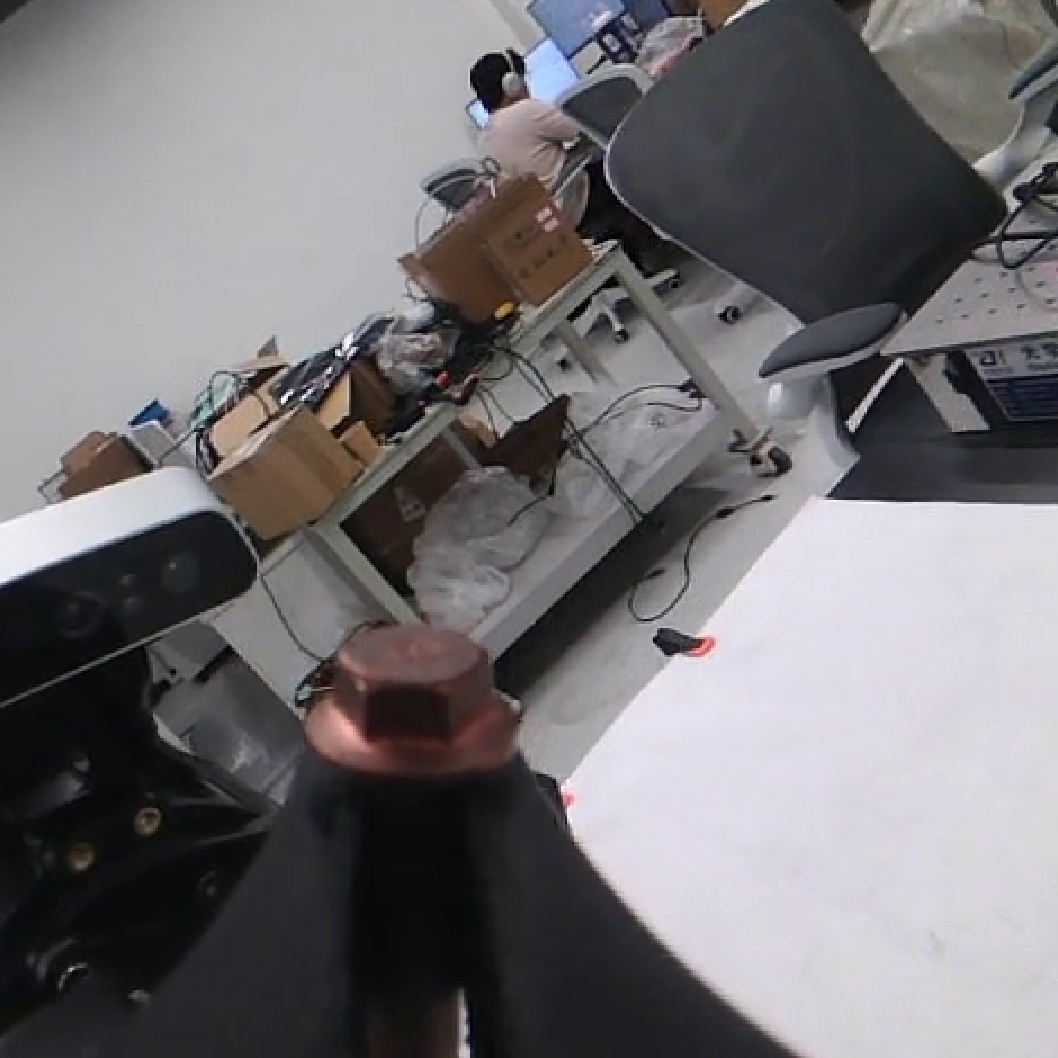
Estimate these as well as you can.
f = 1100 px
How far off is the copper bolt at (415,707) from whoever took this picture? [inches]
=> 3.9
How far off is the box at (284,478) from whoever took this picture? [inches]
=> 93.9
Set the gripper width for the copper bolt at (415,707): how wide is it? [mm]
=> 17
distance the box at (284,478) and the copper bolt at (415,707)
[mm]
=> 2302
